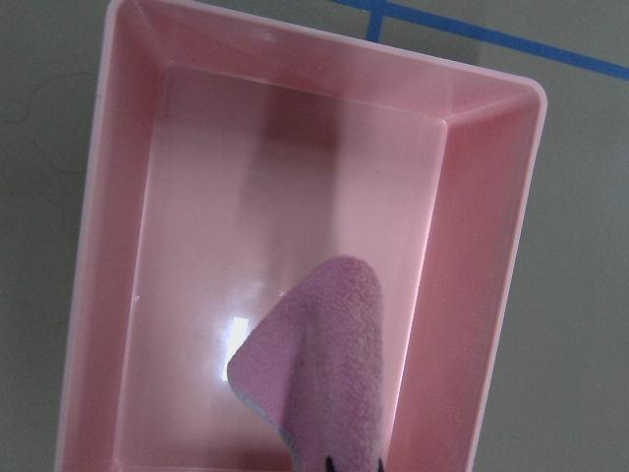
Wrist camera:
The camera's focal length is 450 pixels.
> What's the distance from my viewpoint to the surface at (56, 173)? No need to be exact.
32 centimeters
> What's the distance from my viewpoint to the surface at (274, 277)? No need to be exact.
35 centimeters
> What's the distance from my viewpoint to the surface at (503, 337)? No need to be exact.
40 centimeters
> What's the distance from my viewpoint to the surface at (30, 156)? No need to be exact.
31 centimeters
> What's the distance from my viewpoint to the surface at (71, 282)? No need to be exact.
33 centimeters
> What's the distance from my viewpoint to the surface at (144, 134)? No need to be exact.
30 centimeters
